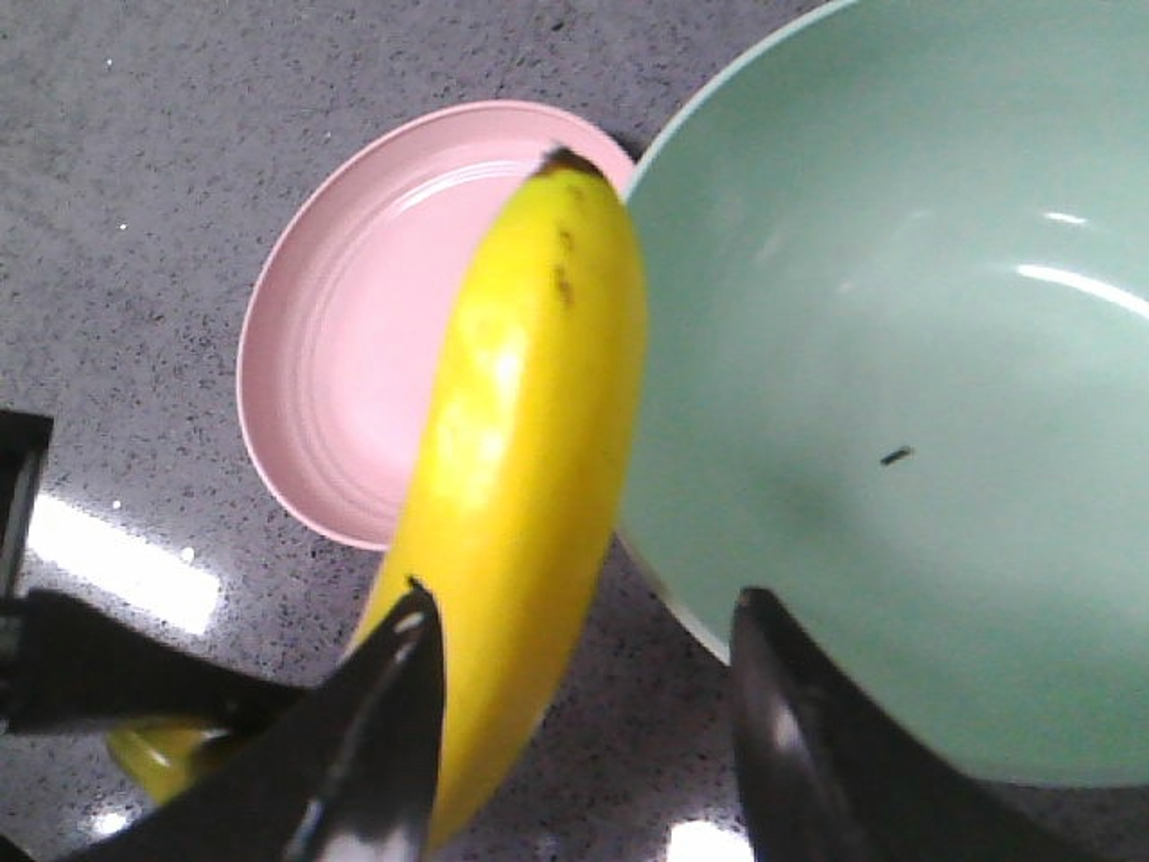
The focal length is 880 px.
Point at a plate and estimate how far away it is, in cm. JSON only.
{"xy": [356, 286], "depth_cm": 40.5}
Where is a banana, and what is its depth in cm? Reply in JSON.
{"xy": [525, 448], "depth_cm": 14.2}
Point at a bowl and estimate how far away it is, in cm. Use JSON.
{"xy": [891, 214], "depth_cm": 28.5}
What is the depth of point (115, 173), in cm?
51.6
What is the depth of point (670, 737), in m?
0.28
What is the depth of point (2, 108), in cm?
59.7
